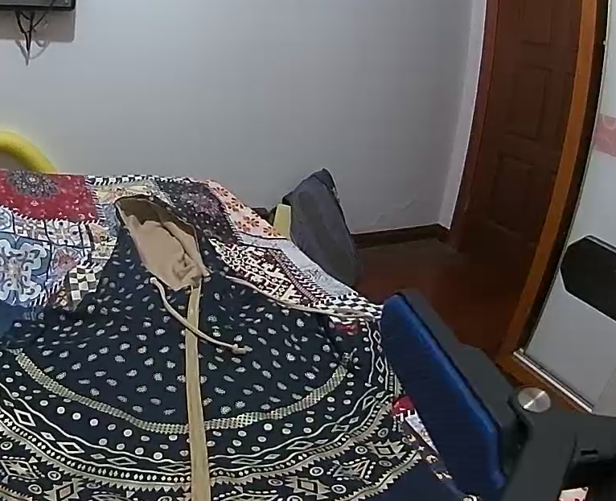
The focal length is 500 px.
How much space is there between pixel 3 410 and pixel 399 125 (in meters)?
2.044

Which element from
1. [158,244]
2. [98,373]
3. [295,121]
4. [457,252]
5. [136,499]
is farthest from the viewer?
[457,252]

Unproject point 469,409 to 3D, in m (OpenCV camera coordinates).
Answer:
(0.032, 0.031, 0.089)

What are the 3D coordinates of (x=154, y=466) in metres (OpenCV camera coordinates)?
(-0.116, 0.186, 0.375)

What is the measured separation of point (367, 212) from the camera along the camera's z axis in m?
2.287

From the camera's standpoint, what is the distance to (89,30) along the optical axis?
1.323m

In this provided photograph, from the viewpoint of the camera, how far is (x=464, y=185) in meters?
2.429

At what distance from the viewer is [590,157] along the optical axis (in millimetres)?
1230

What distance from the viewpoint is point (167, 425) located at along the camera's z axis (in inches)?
17.25

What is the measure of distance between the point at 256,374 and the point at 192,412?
0.343 feet

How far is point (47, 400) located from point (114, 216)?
495mm

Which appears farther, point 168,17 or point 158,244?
point 168,17

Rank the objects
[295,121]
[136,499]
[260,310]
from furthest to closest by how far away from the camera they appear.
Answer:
[295,121]
[260,310]
[136,499]

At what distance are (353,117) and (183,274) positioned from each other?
1.492 metres

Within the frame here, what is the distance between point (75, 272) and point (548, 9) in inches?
82.39

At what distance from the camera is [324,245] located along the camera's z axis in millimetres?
1835

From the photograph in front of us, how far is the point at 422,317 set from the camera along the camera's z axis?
0.361ft

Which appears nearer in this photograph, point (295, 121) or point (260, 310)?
point (260, 310)

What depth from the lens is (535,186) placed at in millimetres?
2040

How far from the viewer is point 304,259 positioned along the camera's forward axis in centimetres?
97.0

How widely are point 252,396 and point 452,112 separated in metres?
2.153

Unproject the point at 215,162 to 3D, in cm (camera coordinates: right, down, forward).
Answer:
(-33.5, -32.3, 176.2)

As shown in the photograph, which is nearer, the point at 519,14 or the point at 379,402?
the point at 379,402
